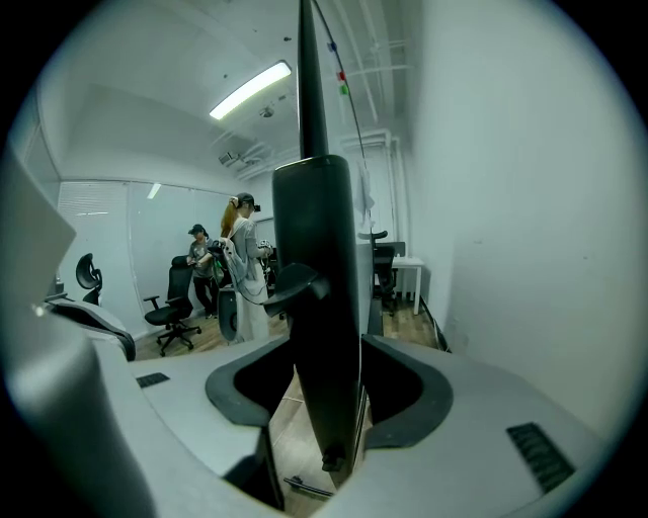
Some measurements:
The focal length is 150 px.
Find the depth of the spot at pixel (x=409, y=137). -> 211.5 centimetres
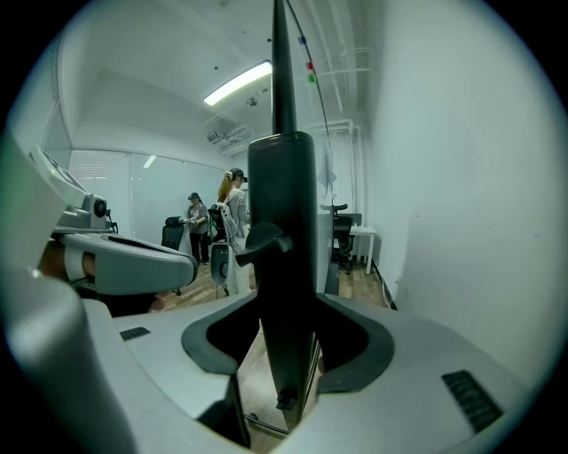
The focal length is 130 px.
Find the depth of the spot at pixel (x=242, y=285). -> 158.5 centimetres
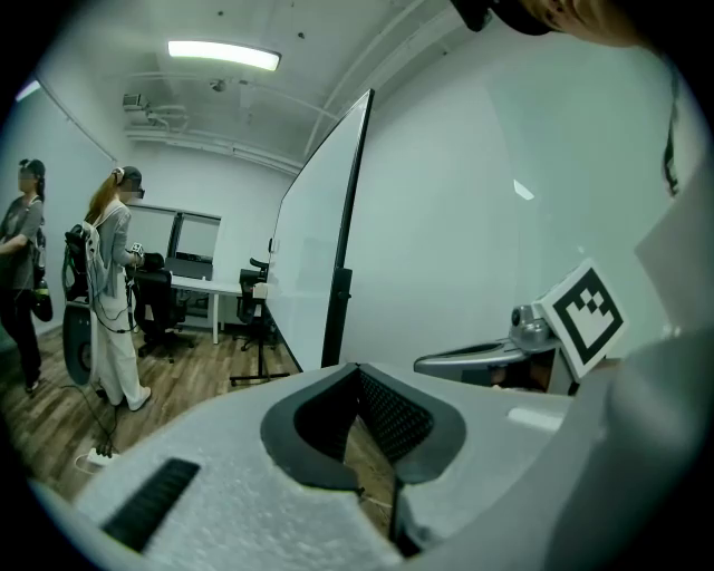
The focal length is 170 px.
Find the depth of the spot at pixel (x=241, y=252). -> 245.1 centimetres
